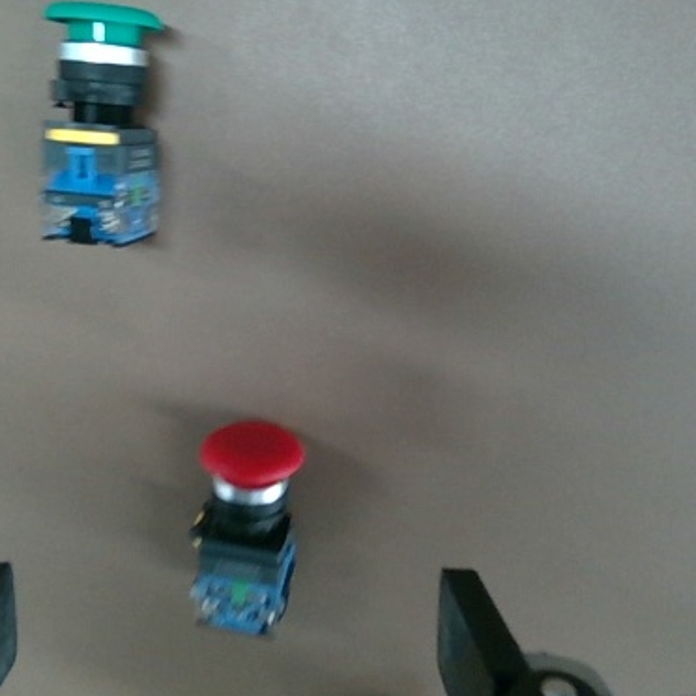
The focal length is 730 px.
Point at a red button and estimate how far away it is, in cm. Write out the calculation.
Position in the image: (253, 451)
Edge pixels: (201, 454), (304, 454)
Apparent size = 304 - 201 = 103 px
True size ≈ 3.8 cm
Distance = focal length × true size / apparent size = 730 × 3.8 / 103 = 26.9 cm
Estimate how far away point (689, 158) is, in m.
0.237
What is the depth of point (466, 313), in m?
0.263
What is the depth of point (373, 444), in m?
0.284
